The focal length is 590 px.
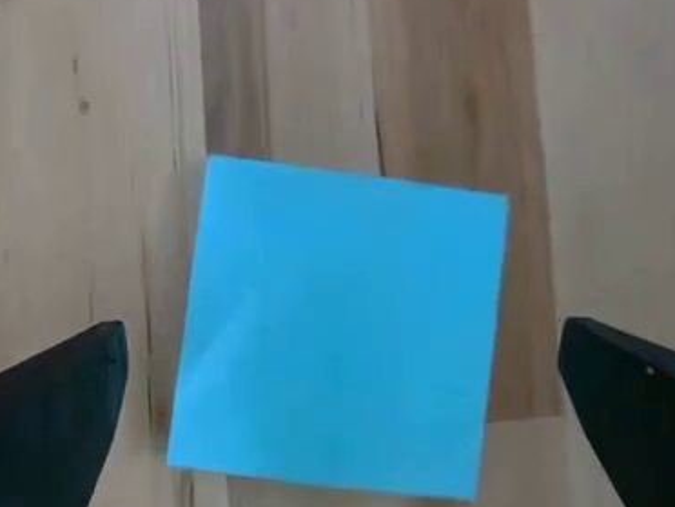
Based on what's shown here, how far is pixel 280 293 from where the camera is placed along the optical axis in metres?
0.137

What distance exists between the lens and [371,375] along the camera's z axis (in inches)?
5.52

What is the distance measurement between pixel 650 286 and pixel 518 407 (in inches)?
1.88

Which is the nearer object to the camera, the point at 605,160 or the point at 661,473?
the point at 661,473

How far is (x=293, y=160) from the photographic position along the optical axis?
0.150 meters

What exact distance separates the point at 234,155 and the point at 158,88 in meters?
0.026

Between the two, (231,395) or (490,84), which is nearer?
(231,395)

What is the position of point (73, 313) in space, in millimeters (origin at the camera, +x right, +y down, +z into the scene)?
(-66, 15, 143)

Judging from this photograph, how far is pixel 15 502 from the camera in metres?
0.069

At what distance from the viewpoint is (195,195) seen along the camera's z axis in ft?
0.482

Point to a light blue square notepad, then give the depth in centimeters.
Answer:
[340, 342], 13.9 centimeters

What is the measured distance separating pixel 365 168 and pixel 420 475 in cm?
7.7

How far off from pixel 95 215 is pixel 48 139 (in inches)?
0.90

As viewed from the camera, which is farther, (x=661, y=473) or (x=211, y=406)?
(x=211, y=406)

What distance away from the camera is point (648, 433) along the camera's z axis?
0.287ft

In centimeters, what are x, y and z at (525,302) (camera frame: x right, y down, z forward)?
(4.8, 1.3, 15.7)

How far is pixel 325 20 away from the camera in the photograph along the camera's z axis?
0.497 ft

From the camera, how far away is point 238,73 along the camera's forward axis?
0.487 ft
